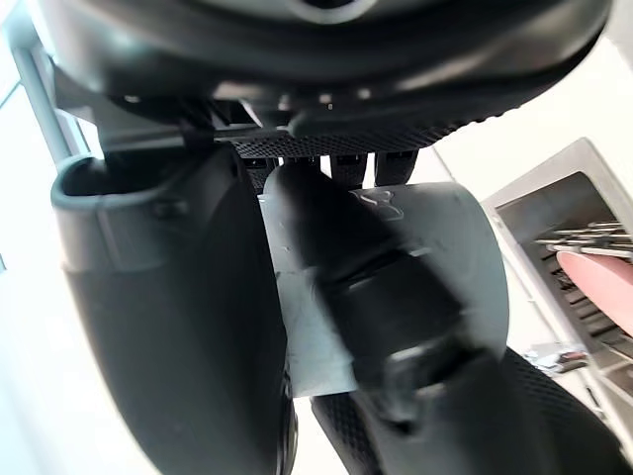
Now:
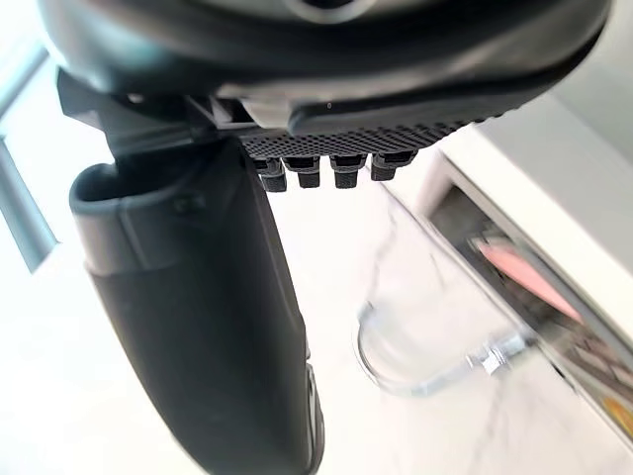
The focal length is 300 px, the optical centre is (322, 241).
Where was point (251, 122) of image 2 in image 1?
on the gripper
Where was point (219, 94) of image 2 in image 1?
on the gripper
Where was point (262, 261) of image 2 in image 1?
on the gripper
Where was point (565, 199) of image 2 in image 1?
out of view
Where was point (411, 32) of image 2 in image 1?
on the gripper
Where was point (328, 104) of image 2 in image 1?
on the gripper
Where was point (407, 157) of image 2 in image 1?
on the gripper
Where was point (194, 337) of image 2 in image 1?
on the gripper
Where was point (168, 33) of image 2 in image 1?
on the gripper
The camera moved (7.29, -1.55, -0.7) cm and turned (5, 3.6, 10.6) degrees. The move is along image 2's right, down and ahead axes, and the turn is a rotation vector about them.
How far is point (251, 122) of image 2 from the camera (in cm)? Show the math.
Match in image 1: it moves with the camera, so can't triangulate
Depth by eye ≈ 6.3 cm
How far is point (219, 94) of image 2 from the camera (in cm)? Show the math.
Match in image 1: it moves with the camera, so can't triangulate
Depth by eye ≈ 5.0 cm
